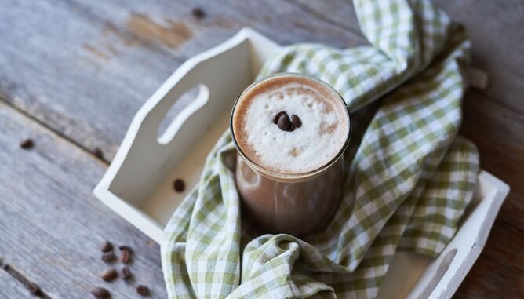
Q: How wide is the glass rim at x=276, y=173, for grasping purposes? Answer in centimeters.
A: It measures about 7.9 centimeters.
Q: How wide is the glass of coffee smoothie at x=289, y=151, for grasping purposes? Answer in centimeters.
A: It measures about 7.2 centimeters.
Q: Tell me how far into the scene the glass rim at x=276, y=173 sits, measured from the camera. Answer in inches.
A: Estimated at 23.3 inches.
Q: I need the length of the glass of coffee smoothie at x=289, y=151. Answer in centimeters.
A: Around 11.0 centimeters long.
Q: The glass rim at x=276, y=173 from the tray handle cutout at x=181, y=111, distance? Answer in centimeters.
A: About 18.6 centimeters, straight-line.
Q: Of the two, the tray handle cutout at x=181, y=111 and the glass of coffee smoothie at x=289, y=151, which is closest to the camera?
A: That would be the glass of coffee smoothie.
